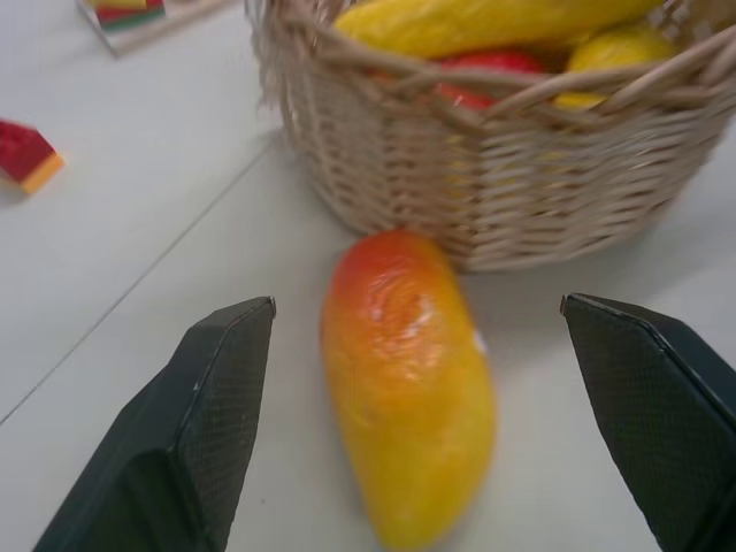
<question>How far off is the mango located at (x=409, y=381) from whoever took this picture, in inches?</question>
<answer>5.5</answer>
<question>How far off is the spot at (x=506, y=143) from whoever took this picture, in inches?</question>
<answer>5.5</answer>
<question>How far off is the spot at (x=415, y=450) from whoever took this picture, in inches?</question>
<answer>5.3</answer>
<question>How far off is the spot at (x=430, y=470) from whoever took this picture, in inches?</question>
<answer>5.2</answer>
